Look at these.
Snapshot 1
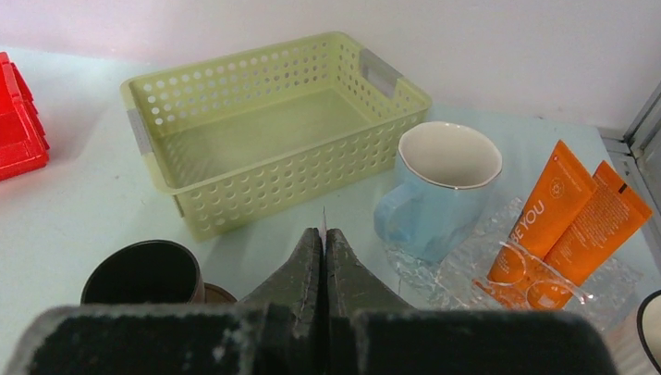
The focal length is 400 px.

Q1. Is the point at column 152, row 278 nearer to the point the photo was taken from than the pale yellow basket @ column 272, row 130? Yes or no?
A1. Yes

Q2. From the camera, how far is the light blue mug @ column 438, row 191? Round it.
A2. About 0.30 metres

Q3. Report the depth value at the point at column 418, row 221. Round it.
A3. About 0.33 metres

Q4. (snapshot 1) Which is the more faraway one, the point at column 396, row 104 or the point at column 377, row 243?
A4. The point at column 396, row 104

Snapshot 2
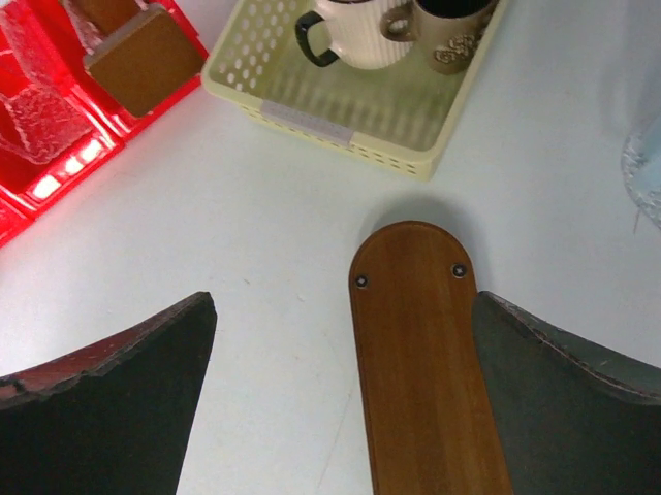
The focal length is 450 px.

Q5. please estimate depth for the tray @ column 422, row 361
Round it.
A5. About 0.34 metres

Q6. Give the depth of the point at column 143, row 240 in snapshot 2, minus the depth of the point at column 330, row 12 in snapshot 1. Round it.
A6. -0.09 metres

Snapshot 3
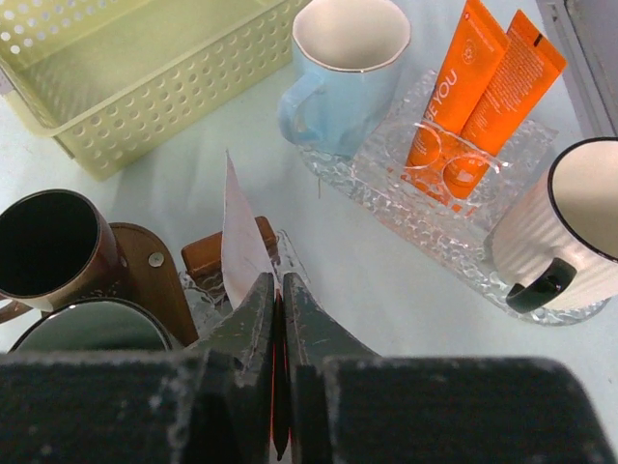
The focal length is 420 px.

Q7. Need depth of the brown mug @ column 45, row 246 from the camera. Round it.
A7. About 0.25 metres

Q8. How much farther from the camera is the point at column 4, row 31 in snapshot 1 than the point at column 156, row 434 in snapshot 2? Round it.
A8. 0.57 metres

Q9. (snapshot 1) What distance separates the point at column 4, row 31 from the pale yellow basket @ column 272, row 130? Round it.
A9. About 0.55 metres

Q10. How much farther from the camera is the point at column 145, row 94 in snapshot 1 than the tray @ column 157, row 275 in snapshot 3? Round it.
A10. 0.16 metres

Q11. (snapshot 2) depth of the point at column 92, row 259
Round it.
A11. About 0.46 metres

